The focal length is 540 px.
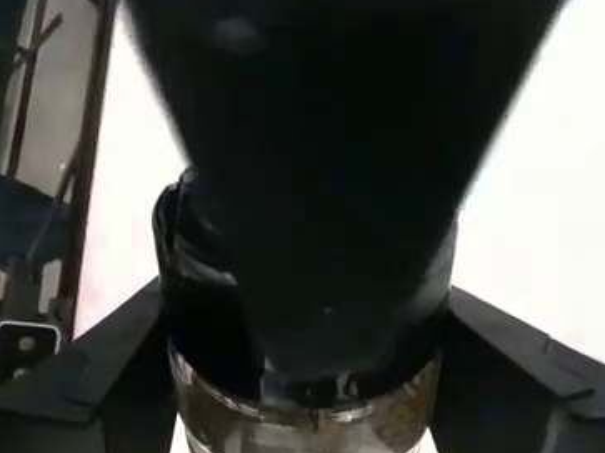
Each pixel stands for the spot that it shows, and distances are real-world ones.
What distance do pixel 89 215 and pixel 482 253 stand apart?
0.254m

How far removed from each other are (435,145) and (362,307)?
0.022 m

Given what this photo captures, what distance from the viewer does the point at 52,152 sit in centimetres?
185.8

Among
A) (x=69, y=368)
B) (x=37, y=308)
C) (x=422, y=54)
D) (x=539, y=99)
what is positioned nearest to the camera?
(x=422, y=54)

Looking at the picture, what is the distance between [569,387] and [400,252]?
0.089 feet

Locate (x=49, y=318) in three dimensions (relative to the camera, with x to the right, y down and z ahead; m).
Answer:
(-0.160, 0.059, 0.330)

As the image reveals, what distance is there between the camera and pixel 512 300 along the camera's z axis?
21.9cm

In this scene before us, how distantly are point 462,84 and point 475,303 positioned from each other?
5.4 centimetres

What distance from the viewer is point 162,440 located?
83 mm

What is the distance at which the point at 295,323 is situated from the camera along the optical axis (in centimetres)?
6.5

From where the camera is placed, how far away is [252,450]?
8.1 centimetres

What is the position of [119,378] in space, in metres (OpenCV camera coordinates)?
(-0.022, 0.018, 0.063)

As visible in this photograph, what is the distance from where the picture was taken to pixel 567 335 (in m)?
0.208

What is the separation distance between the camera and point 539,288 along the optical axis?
21.5cm

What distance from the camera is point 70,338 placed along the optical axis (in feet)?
1.100

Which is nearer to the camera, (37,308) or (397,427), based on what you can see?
(397,427)

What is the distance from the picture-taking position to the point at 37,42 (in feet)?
6.944

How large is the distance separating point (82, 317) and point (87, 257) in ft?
0.130

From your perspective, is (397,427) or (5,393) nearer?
(5,393)

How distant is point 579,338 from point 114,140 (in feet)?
0.964

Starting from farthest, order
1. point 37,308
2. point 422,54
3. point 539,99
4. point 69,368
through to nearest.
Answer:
1. point 37,308
2. point 539,99
3. point 69,368
4. point 422,54

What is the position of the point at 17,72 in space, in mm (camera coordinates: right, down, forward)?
(-1185, -642, 2116)

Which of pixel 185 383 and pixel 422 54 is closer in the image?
pixel 422 54
